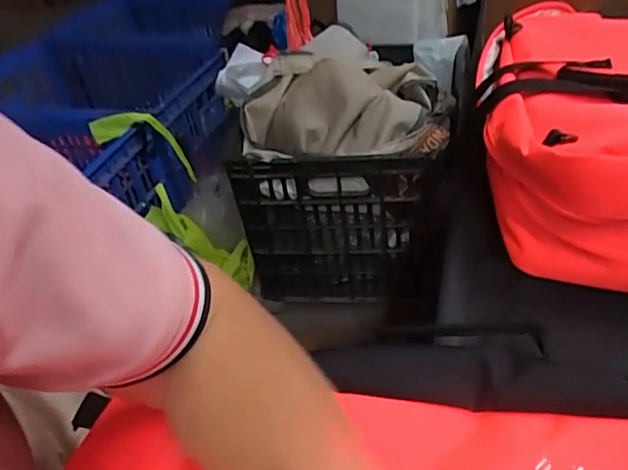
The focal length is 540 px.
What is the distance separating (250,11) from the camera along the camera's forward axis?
1608 millimetres

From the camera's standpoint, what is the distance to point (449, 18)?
3.650 feet

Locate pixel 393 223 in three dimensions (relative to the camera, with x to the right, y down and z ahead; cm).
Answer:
(12.5, -1.8, 83.3)

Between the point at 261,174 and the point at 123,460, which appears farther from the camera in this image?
the point at 261,174

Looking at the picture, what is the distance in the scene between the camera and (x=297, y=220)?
0.824 metres

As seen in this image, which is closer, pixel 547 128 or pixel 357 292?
pixel 547 128

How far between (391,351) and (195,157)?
1.255 metres

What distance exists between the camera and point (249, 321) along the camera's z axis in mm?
305

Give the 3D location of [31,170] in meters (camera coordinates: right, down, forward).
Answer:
(-0.112, -0.025, 0.228)

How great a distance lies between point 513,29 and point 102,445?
1.869ft

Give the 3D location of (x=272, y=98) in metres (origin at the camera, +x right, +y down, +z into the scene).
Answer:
(-0.064, -0.212, 0.873)

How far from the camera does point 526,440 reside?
0.939 ft

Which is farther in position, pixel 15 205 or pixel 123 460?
pixel 123 460

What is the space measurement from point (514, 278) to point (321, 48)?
1.682ft

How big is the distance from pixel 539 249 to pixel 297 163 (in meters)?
0.406

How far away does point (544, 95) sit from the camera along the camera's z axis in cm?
48.0

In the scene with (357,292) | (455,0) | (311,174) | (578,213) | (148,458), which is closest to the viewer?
(148,458)

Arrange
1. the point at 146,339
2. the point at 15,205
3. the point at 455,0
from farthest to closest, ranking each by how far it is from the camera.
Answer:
the point at 455,0 → the point at 146,339 → the point at 15,205

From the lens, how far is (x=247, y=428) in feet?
0.886

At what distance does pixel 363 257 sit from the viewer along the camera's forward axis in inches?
32.99

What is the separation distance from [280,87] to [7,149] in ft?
2.175

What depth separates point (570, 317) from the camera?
433 millimetres
